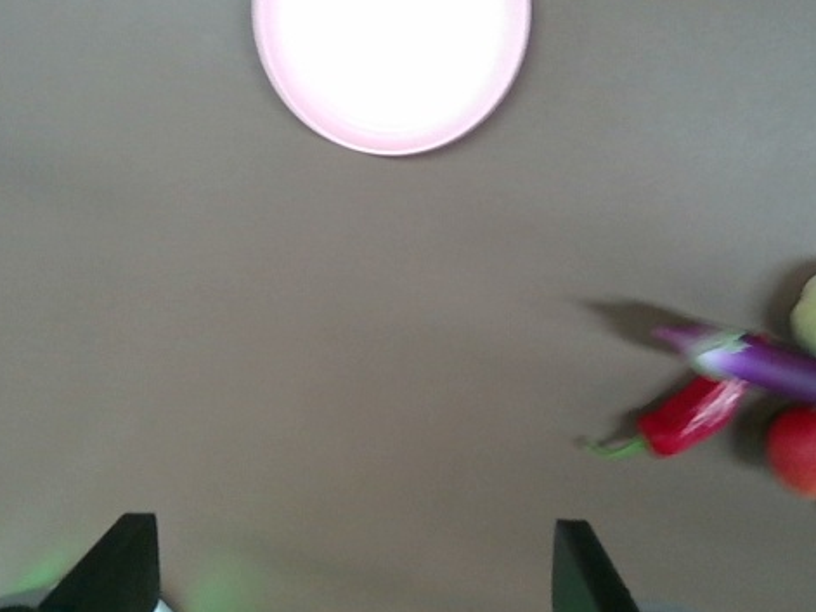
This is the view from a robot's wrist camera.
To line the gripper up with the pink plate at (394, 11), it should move 0 in to the right and 10 in up.
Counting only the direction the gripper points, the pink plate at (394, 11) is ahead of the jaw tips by 14 in.
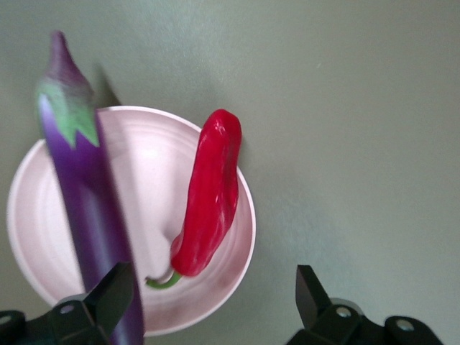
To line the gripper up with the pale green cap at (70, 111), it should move 4 in to the left and 4 in up.
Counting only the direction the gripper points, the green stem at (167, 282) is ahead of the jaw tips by 3 in.
